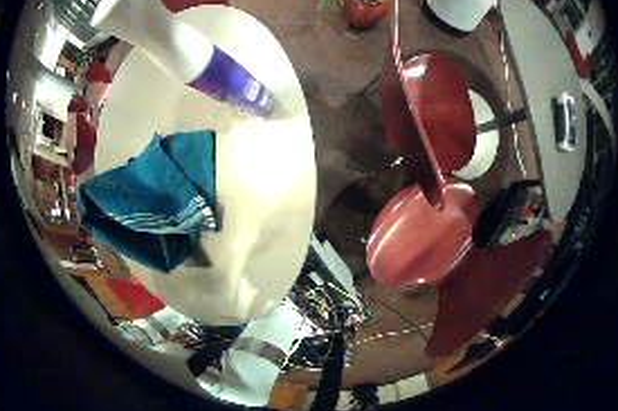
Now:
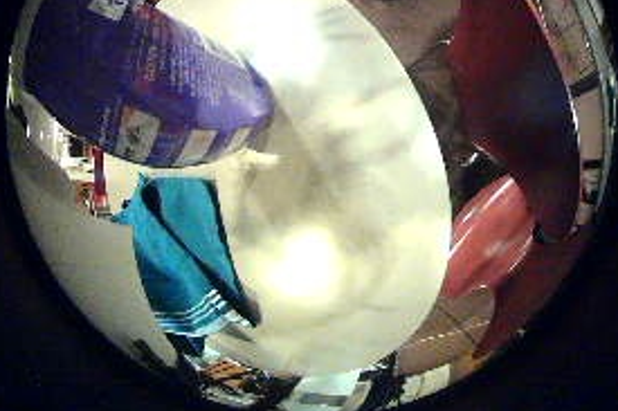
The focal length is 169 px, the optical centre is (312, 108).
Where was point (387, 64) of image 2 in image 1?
[292, 86]
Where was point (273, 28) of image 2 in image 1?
[251, 64]
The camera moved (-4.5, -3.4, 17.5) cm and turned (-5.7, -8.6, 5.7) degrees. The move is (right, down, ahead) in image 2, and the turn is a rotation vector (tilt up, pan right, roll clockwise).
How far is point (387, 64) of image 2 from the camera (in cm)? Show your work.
Same point in image 1: (292, 86)
Lens distortion: small
Without the rotation = (292, 86) rotated by (5.7, 8.6, -5.7) degrees = (314, 70)
Shift in x = 314 - 387 = -73 px
Pixels from centre = 314 - 312 = 2 px
Depth = (focal length * move right - pixels from centre * move ahead) / shift = (169 * (-4.5) - 2 * 17.5) / (-73) = (-760.5 - 35) / (-73) = -795.5 / (-73) = 10.9 cm
